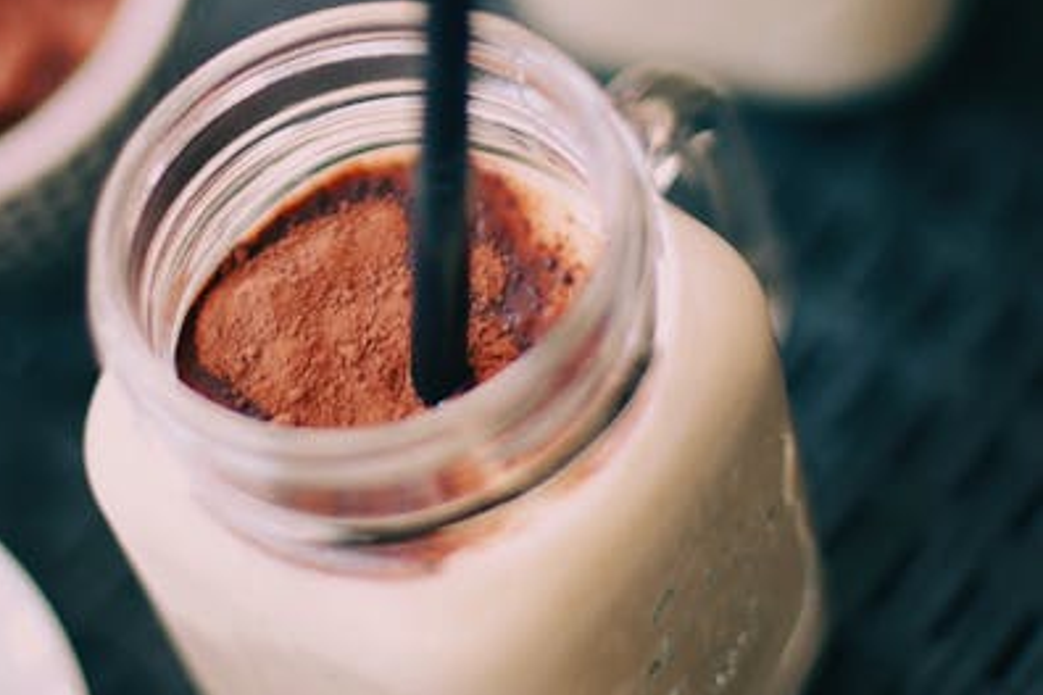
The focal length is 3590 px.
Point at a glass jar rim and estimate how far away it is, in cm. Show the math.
Pixel: (370, 438)
Endpoints: (90, 269), (649, 264)
Size in the image = √((649 − 90)² + (269 − 264)²) = 559 px
Actual size ≈ 6.7 cm
Distance from the camera = focal length × actual size / size in the image = 3590 × 6.7 / 559 = 43.0 cm
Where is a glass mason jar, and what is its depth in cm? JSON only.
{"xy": [475, 525], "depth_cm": 42.6}
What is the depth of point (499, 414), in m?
0.412
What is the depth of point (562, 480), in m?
0.430
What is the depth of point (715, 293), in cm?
44.7
